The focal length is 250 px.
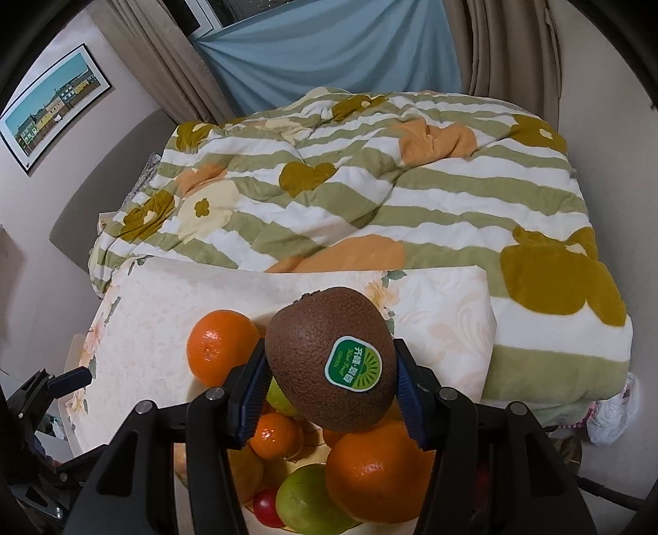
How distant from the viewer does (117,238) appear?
82.0 centimetres

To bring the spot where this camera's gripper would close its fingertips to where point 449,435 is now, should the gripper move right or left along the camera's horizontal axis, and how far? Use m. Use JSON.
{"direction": "right", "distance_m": 0.032}

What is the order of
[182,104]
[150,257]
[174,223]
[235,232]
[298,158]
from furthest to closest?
[182,104] > [174,223] > [298,158] > [235,232] > [150,257]

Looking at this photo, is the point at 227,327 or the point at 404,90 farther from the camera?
the point at 404,90

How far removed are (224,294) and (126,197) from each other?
1.367 m

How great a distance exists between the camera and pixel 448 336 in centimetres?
16.0

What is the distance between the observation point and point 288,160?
643 millimetres

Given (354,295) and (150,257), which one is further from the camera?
(150,257)

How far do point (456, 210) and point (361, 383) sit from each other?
460mm

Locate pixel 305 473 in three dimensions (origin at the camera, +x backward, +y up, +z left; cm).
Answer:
(-11.6, -11.2, 1.4)

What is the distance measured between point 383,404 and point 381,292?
0.414 ft

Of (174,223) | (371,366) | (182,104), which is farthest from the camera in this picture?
(182,104)

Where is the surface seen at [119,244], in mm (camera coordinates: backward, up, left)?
(-819, 163, 923)

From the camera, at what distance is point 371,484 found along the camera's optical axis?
7.9 centimetres

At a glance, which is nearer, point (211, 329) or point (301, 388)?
point (301, 388)

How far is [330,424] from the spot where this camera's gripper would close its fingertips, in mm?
42

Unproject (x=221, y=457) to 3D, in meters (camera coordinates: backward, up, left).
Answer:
(-0.050, -0.046, 0.028)

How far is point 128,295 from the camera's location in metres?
0.356

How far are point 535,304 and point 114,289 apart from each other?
728 mm

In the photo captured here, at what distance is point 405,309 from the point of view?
0.622ft

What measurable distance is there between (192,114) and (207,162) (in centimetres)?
76.9

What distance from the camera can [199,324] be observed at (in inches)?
6.30

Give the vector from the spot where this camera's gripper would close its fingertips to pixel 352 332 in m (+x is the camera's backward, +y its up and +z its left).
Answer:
(0.040, 0.018, -0.007)

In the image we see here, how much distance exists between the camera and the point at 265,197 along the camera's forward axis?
64.4cm

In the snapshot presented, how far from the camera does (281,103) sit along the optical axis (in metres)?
1.196

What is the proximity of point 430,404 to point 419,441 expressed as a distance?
0.013 metres

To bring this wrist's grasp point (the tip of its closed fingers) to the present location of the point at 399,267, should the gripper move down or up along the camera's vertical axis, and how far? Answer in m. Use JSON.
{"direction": "up", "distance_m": 0.057}
